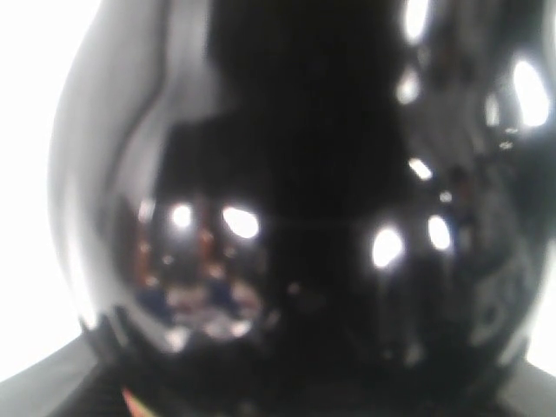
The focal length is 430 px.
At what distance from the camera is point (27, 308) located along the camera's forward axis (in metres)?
0.220

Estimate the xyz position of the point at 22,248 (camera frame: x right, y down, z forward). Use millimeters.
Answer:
(-147, 34, 249)

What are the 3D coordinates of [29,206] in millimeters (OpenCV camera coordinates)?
(-157, 11, 276)

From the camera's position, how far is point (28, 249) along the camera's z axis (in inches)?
9.79

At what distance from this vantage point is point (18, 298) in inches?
8.84

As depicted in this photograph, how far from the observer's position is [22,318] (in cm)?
21.6

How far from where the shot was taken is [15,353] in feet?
0.663

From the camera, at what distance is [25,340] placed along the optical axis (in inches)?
8.15

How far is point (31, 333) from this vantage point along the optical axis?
0.688 feet

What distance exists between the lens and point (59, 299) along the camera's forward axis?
0.736 feet

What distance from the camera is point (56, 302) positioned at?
0.223m

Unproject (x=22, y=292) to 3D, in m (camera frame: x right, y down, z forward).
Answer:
(-0.134, 0.054, 0.227)
